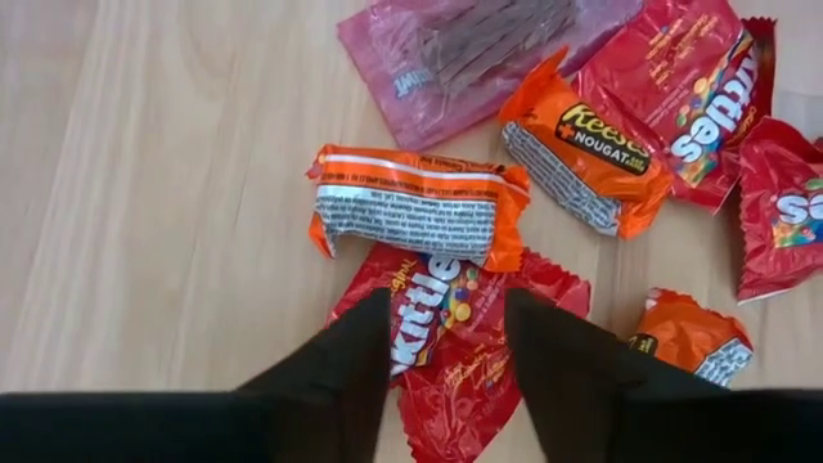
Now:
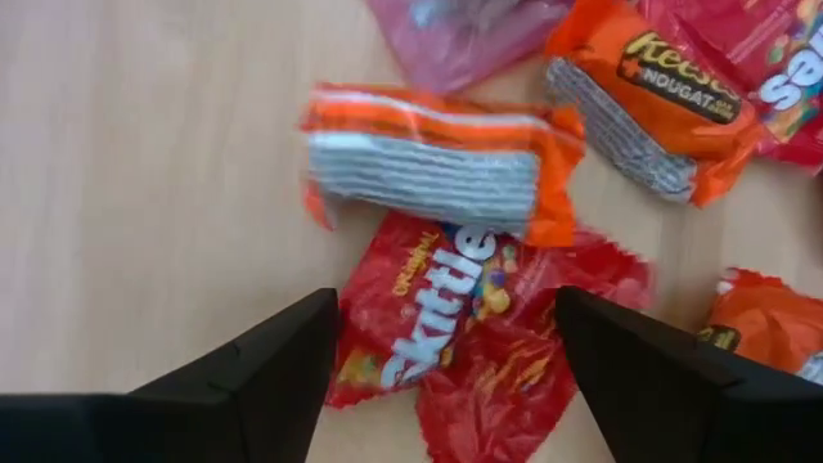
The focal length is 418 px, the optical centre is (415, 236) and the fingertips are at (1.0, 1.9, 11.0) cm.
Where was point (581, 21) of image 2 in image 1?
[528, 95]
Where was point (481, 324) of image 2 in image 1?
[450, 331]
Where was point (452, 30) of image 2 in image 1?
[427, 97]
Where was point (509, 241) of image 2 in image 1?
[471, 265]
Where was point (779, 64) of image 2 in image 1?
[684, 127]
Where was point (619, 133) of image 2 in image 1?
[560, 180]
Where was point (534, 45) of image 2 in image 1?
[493, 110]
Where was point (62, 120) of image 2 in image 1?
[115, 164]
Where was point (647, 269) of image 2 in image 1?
[586, 287]
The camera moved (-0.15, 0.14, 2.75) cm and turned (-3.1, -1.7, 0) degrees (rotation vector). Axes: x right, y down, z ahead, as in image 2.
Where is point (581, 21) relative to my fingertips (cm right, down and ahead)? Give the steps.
In image 1: (528, 95)
Lens distortion: small
Corrected for the turn = (528, 95) rotated by (3.1, 1.7, 0) degrees = (544, 68)
Disparity in y = 68 − 21 = 47 px
Pixels from centre = 68 − 236 = -168 px
Depth = (focal length × move down − pixels from centre × move ahead) / disparity = (418 × 0.14 − (-168) × 2.75) / 47 = (58.52 − (-462)) / 47 = 520.52 / 47 = 11.1 cm
Right of the camera = (x − centre x) × depth / focal length = (581 − 415) × 11.1 / 418 = 4.4 cm
Down from the camera = (y − centre y) × depth / focal length = (21 − 236) × 11.1 / 418 = -5.7 cm
Offset = (right, down, depth) − fingertips = (4.4, -5.7, 11.1) − (1.0, 1.9, 11.0) = (3.4, -7.6, 0.1) cm
Is that point where the fingertips would close? no
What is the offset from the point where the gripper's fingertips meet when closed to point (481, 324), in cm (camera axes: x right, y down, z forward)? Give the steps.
In image 1: (450, 331)
Lens distortion: small
Corrected for the turn = (450, 331) rotated by (3.1, 1.7, 0) degrees = (462, 308)
Disparity in x = 462 − 481 = -19 px
Pixels from centre = 462 − 415 = 47 px
Depth = (focal length × move right − pixels from centre × move ahead) / disparity = (418 × (-0.15) − 47 × 2.75) / (-19) = (-62.7 − 129.25) / (-19) = -191.95 / (-19) = 10.1 cm
Right of the camera = (x − centre x) × depth / focal length = (481 − 415) × 10.1 / 418 = 1.6 cm
Down from the camera = (y − centre y) × depth / focal length = (324 − 236) × 10.1 / 418 = 2.1 cm
Offset = (right, down, depth) − fingertips = (1.6, 2.1, 10.1) − (1.0, 1.9, 11.0) = (0.6, 0.2, -0.9) cm
Is that point where the fingertips would close? yes
